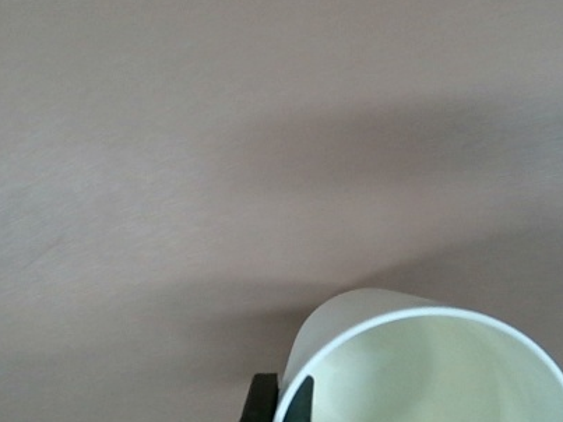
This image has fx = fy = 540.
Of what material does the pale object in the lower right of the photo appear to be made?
Smooth plastic, by its appearance

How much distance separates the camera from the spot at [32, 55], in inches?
approximately 9 inches

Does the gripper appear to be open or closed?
The gripper appears to be nearly closed, with only a narrow gap between its fingers.

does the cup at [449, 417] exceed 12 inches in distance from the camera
no

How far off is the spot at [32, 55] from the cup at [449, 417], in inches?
approximately 8 inches

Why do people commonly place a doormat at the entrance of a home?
A doormat allows people to wipe dirt and moisture from their shoes before they enter.

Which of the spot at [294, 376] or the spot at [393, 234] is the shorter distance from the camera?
the spot at [294, 376]

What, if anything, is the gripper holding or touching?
The gripper appears to be holding a white cup by its rim, with one finger inside and one outside.

